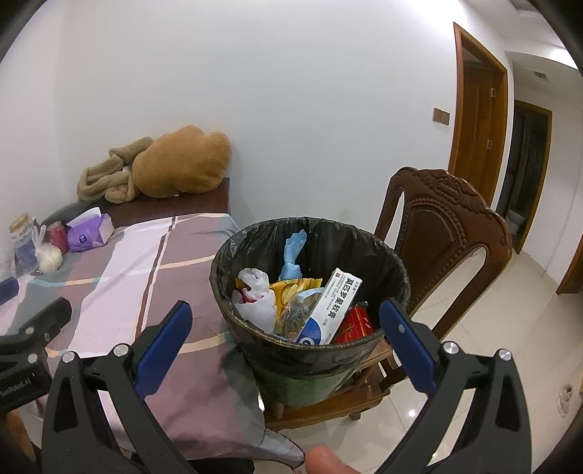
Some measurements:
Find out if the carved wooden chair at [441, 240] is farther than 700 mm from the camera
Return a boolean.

False

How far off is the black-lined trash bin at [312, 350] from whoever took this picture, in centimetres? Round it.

17 cm.

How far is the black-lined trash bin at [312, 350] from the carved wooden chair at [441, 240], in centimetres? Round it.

44 cm.

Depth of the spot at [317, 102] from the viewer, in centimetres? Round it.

88 cm.

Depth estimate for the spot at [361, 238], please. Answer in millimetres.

342 mm.

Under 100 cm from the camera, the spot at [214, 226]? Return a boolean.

True

